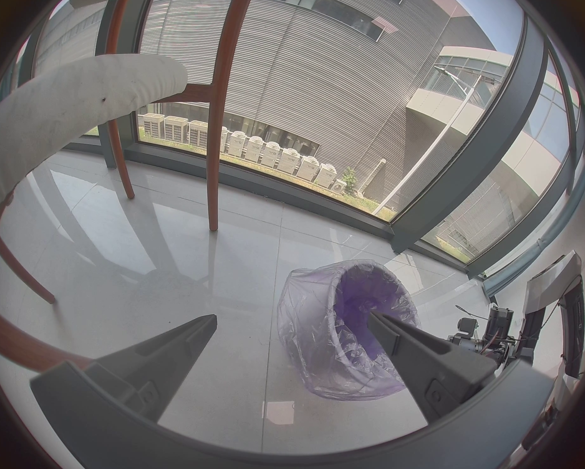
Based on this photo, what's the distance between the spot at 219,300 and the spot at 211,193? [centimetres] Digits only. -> 25.9
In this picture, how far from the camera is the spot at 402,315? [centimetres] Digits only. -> 27.8
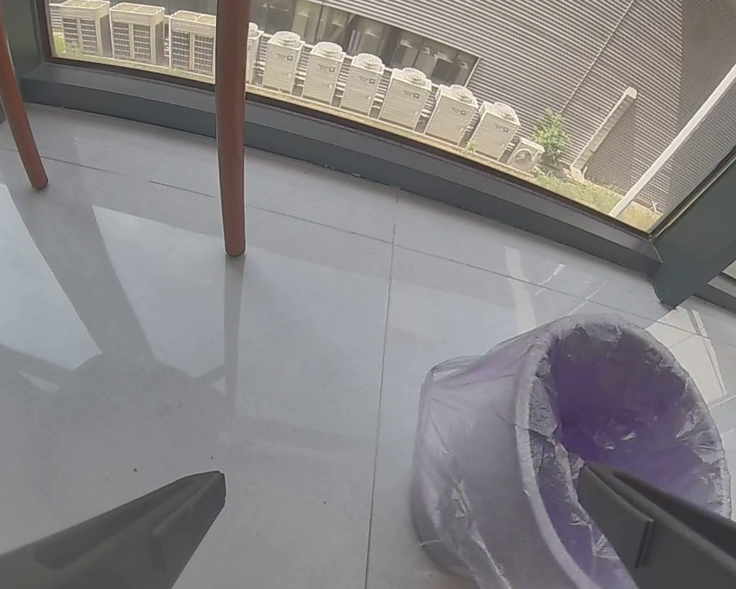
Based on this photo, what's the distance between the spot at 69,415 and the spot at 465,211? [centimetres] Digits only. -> 67.2
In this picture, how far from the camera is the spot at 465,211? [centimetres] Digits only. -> 69.3
